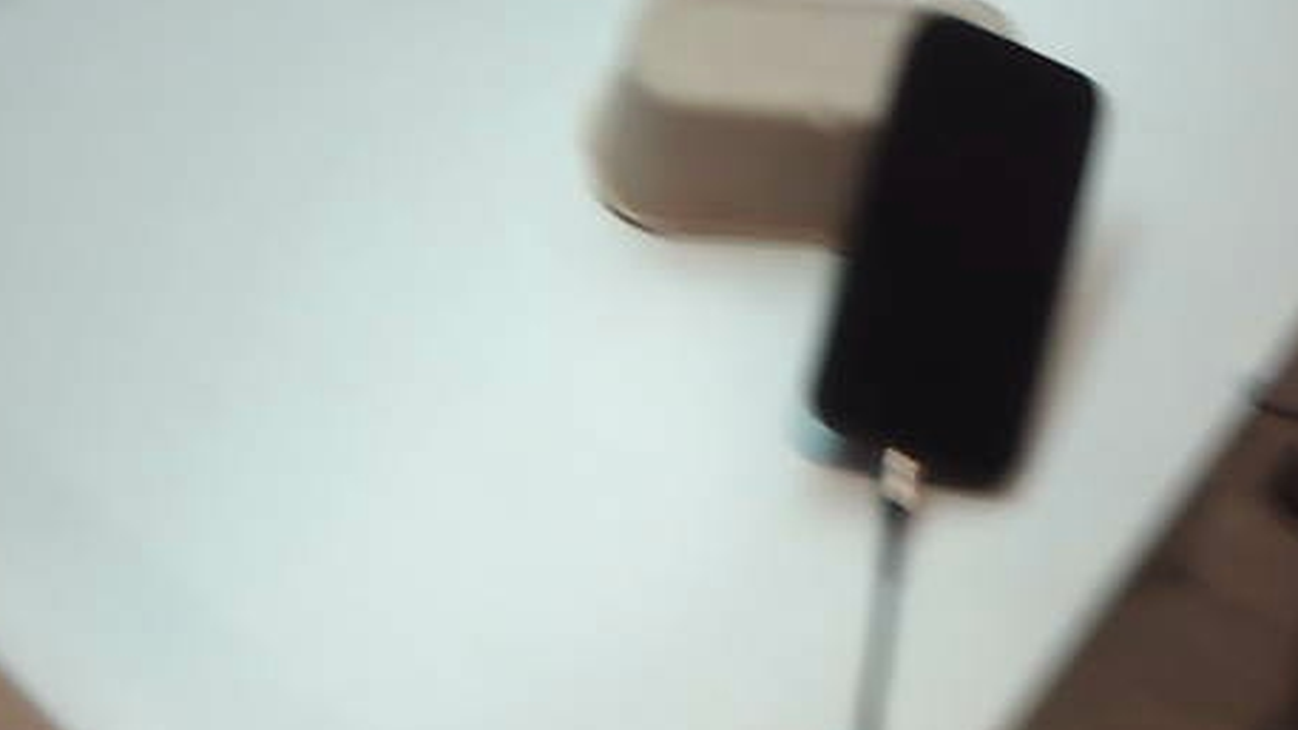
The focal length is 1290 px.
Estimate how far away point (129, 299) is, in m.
0.52
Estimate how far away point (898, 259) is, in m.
0.46
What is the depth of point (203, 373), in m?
0.50
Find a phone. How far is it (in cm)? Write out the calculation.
Pixel: (958, 237)
Edge pixels: (854, 229), (1058, 276)
Apparent size = √((1058 − 854)² + (276 − 229)²) = 209 px
Physical size ≈ 7.8 cm
Distance from the camera = focal length × physical size ÷ apparent size = 1290 × 7.8 ÷ 209 = 48.1 cm
